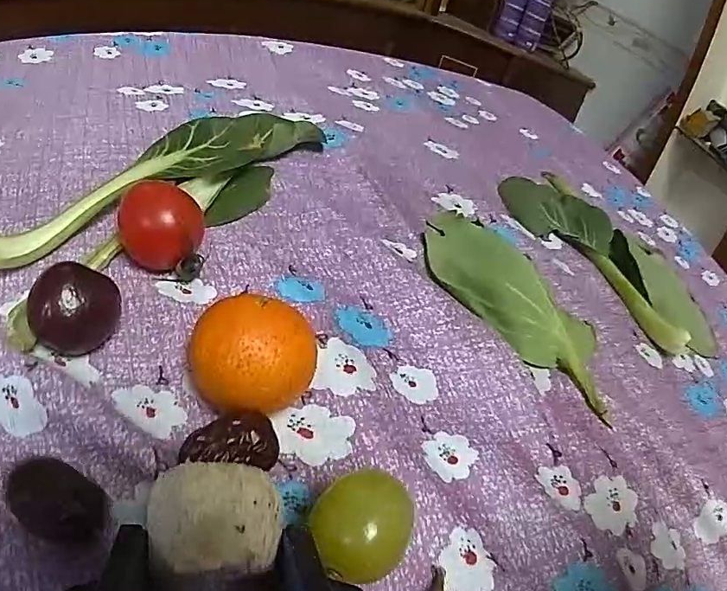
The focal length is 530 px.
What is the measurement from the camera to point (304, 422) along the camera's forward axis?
153 millimetres

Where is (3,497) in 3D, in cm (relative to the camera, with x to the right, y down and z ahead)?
(-8.8, 4.8, 10.3)

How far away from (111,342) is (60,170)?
0.12 meters

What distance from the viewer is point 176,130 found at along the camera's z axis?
0.786ft

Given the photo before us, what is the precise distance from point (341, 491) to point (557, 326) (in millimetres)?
148

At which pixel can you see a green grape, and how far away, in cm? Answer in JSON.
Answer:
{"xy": [362, 525], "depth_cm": 10.9}

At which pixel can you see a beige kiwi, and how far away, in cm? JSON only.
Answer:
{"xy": [213, 521], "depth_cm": 9.6}

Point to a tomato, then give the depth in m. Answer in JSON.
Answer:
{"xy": [161, 224], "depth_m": 0.172}

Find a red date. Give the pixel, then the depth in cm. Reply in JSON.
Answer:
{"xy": [230, 439], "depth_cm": 12.4}

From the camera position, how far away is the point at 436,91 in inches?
19.60

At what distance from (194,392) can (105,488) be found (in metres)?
0.04

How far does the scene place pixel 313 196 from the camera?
0.26 m

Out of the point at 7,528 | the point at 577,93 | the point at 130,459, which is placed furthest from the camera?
the point at 577,93

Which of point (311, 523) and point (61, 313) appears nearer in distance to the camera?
point (311, 523)

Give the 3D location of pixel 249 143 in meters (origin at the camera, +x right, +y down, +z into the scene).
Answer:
(-0.053, -0.078, 0.257)

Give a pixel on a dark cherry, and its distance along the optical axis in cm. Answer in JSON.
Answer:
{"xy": [72, 309], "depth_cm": 13.8}

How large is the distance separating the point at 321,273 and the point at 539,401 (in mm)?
99

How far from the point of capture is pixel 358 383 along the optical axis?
0.558ft

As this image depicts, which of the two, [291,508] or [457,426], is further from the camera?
[457,426]

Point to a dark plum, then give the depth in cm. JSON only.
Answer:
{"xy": [54, 499], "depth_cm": 9.7}

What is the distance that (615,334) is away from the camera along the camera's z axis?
0.27 m

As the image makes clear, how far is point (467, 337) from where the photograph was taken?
0.668 feet

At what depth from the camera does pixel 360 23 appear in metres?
1.19
